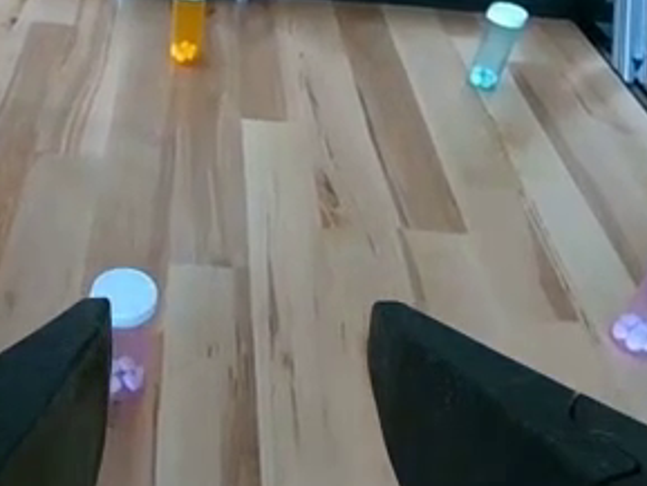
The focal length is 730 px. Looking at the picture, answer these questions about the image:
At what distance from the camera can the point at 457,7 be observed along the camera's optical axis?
0.68m

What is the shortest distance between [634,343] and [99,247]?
28.3 centimetres

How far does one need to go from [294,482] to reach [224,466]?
0.098 feet

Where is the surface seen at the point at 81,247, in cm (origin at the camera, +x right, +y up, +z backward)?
(-13.2, -0.3, -38.1)

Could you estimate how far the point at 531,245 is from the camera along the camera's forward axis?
458mm

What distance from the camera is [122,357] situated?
0.998ft

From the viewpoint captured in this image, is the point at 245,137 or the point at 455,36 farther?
the point at 455,36

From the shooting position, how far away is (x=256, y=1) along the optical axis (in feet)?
2.07

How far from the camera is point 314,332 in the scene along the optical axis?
14.73 inches

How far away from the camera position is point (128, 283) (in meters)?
0.29

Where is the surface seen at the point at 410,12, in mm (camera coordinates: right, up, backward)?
(75, 206, -662)

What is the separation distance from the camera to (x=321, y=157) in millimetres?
481

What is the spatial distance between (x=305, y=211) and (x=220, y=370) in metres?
0.13

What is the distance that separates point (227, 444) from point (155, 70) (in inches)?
12.11

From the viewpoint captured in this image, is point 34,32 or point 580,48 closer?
point 34,32

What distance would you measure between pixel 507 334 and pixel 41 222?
10.12 inches

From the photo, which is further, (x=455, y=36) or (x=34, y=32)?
(x=455, y=36)

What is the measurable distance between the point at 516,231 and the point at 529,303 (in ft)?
0.19

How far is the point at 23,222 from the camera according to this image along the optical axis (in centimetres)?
38.4

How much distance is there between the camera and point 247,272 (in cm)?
39.3

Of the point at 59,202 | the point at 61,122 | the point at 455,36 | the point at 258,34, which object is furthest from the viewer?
the point at 455,36

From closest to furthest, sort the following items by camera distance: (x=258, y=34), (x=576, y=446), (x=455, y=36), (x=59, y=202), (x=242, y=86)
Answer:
(x=576, y=446) < (x=59, y=202) < (x=242, y=86) < (x=258, y=34) < (x=455, y=36)

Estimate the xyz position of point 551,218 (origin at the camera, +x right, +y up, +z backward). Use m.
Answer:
(0.138, 0.016, -0.481)
